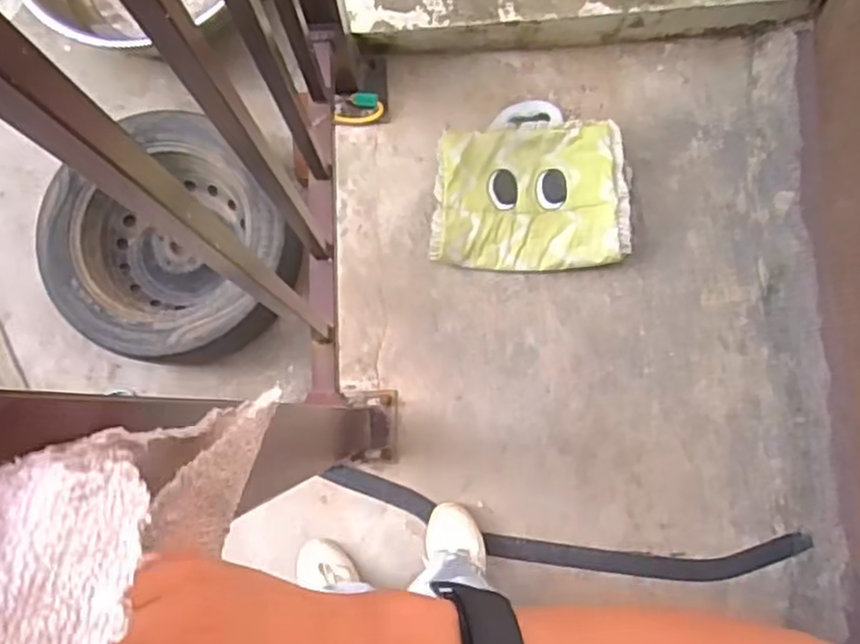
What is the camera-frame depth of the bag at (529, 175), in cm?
140.6
